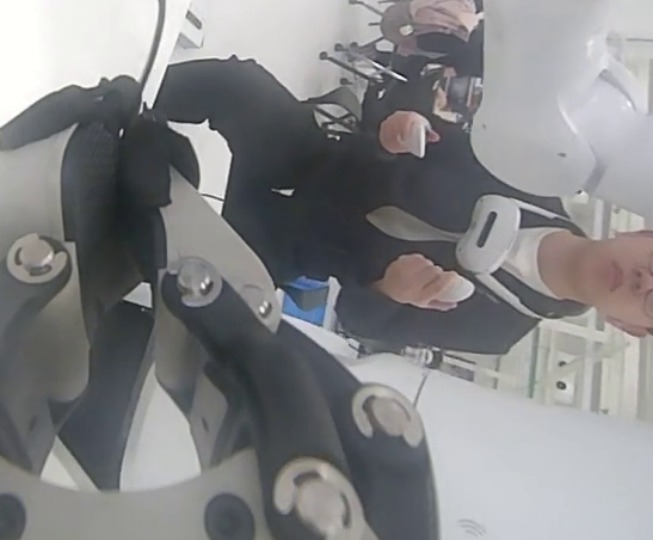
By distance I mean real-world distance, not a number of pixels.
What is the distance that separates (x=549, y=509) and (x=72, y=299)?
379 mm

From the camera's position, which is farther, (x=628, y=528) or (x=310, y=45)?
(x=310, y=45)

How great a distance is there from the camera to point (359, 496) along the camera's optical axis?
78 millimetres

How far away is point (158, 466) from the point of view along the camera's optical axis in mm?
451

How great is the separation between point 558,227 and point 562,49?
94.2 centimetres

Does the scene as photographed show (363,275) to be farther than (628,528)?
Yes

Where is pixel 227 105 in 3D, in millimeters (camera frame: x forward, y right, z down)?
(1070, -193, -335)

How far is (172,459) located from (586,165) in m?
0.412

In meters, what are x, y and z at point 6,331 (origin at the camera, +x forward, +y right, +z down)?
(0.076, -0.048, 0.011)

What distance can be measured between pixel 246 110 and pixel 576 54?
0.742 metres

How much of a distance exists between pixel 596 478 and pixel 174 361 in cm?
38.0

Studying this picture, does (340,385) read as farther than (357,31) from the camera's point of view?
No

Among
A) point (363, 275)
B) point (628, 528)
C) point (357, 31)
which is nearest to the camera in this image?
point (628, 528)

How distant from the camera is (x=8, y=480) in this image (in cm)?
6.2

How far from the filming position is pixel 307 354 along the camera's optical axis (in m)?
0.090

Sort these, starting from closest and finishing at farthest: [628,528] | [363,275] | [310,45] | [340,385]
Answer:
[340,385]
[628,528]
[363,275]
[310,45]

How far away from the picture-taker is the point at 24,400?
0.270ft

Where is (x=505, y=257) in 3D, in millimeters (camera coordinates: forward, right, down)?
(1288, 324, -48)

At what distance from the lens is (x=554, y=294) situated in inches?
53.38

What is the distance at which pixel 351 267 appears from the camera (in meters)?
1.307

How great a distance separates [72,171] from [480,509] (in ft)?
1.216

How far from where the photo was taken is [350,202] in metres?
1.230

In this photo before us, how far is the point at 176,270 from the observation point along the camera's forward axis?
0.305 ft
